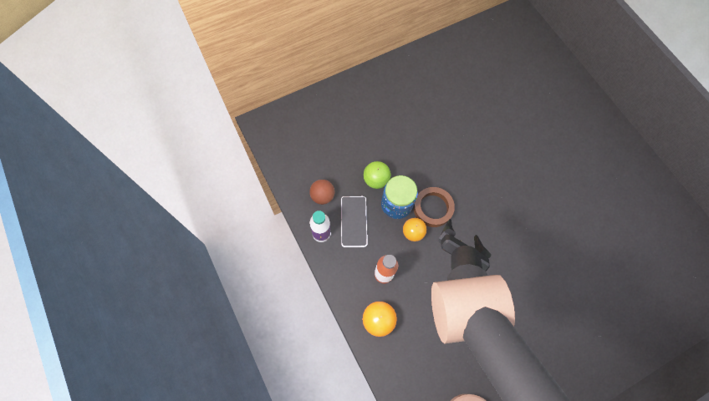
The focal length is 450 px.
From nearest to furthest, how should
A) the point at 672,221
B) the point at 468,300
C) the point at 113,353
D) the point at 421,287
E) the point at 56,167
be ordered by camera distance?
the point at 468,300
the point at 113,353
the point at 56,167
the point at 421,287
the point at 672,221

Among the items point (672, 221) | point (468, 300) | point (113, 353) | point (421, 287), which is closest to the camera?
point (468, 300)

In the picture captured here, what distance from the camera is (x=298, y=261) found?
2066mm

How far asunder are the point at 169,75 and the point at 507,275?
6.668 feet

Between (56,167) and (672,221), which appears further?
(672,221)

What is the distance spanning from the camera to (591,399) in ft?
3.51

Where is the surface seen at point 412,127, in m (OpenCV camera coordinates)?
(0.169, -0.213, 1.314)

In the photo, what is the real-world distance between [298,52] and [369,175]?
377mm

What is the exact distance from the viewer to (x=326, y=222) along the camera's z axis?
1.09 meters

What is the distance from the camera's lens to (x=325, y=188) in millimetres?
1171

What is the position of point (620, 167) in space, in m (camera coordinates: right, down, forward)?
(0.757, -0.094, 1.285)

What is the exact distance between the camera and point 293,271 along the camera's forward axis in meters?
2.05

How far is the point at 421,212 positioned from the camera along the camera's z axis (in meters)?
1.20

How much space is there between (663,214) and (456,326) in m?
0.93

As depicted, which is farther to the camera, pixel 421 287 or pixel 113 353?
pixel 421 287

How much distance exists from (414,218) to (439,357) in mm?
347

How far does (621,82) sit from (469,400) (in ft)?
3.23

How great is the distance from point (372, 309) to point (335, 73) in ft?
2.35

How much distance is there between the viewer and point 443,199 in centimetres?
123.1

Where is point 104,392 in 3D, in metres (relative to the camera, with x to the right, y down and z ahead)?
(-0.358, 0.275, 0.648)

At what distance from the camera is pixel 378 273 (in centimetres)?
108.7

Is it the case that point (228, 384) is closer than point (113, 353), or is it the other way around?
point (113, 353)

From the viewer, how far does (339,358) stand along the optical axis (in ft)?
6.31
